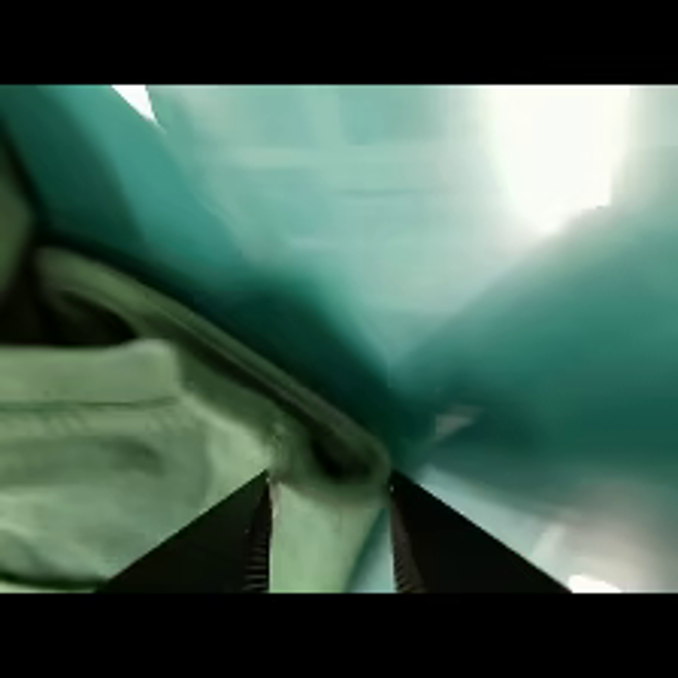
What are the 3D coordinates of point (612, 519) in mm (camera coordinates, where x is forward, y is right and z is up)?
(172, 79, -35)

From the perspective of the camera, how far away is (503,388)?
0.566 ft

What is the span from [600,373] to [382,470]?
74mm

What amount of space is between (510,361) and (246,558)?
7.8cm

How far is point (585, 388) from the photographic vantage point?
159mm

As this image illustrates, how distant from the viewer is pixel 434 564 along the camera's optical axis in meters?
0.141

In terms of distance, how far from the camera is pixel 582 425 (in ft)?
0.538

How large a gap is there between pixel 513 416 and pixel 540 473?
1.7 cm

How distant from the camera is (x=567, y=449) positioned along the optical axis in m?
0.170

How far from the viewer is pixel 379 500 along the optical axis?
0.691 ft

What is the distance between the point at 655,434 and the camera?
0.505ft

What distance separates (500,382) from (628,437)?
0.031 metres

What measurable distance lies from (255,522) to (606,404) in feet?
0.282

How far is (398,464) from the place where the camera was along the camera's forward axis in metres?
0.209

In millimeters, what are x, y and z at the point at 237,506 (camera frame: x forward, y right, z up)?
(168, -14, -32)

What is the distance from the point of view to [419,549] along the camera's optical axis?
15.1cm

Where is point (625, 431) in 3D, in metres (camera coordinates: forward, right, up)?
(0.158, 0.075, -0.012)
